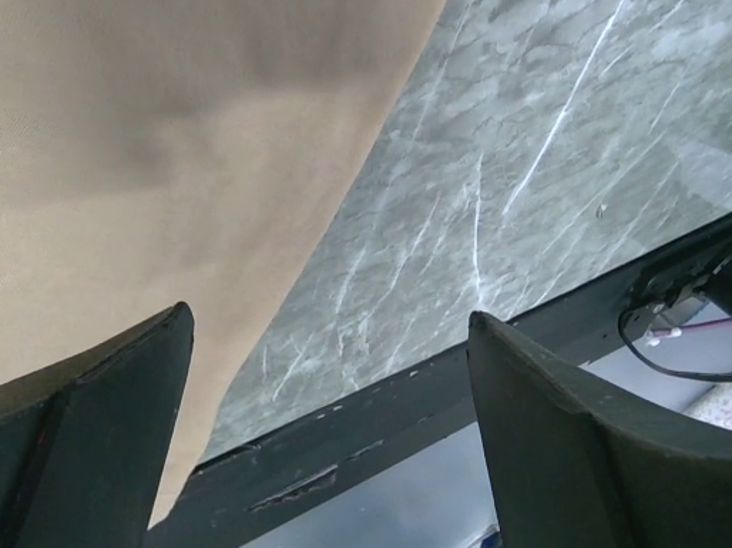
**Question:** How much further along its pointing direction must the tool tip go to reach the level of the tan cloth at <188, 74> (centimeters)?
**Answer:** About 6.0 cm.

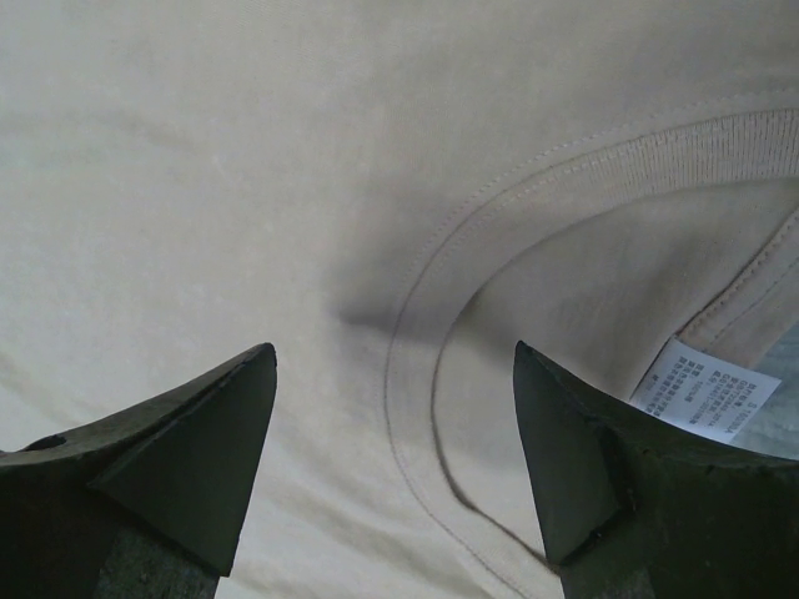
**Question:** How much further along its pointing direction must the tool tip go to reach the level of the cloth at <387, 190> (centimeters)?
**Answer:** About 3.9 cm.

